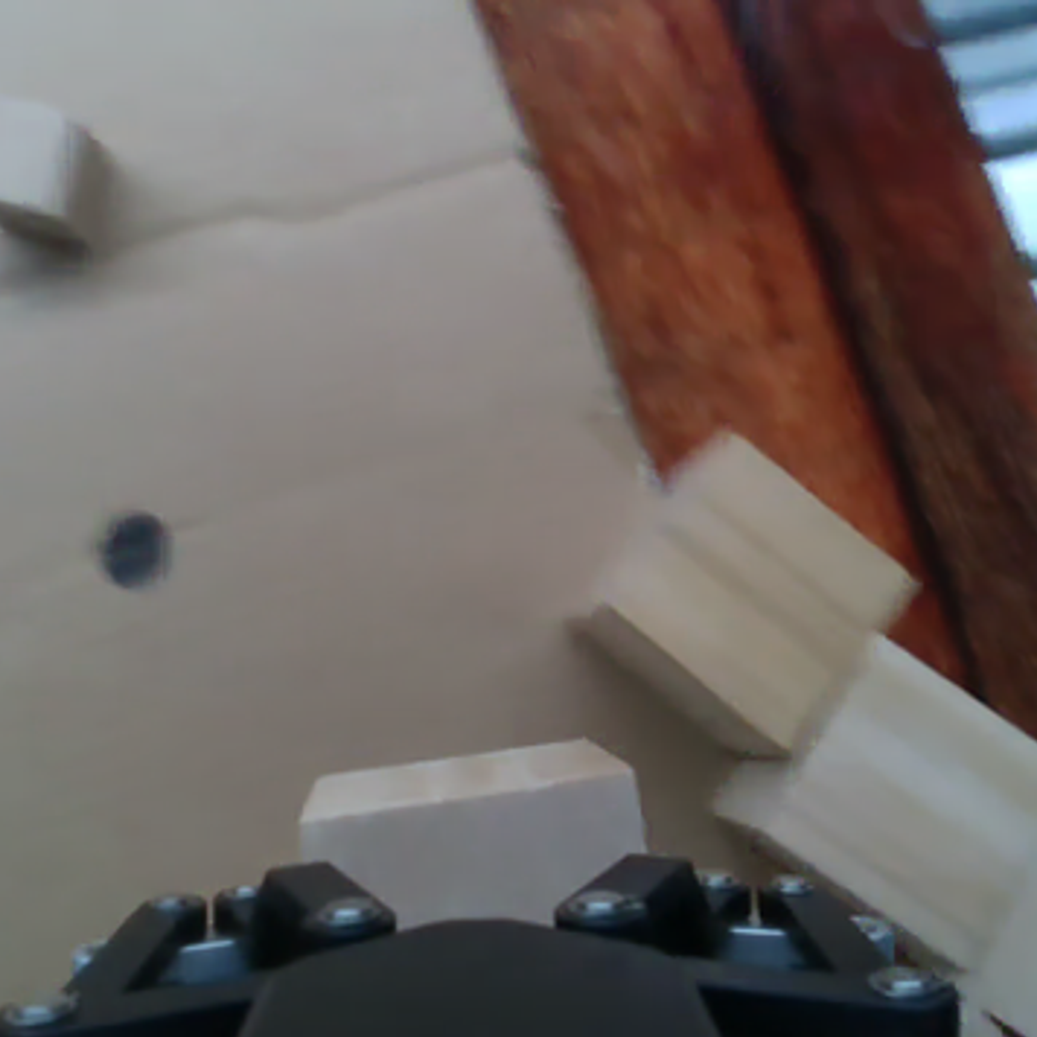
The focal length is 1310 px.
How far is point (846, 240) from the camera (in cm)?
41.2
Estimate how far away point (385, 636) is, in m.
0.394
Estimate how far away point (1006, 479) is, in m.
0.404
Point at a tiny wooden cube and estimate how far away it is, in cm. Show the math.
Position in the image: (27, 158)
Edge pixels: (16, 233), (46, 105)
Size in pixels = sqrt((46 - 16)^2 + (233 - 105)^2) = 131 px
Physical size ≈ 3.9 cm
Distance = focal length * physical size / size in pixels = 1310 * 3.9 / 131 = 39.0 cm
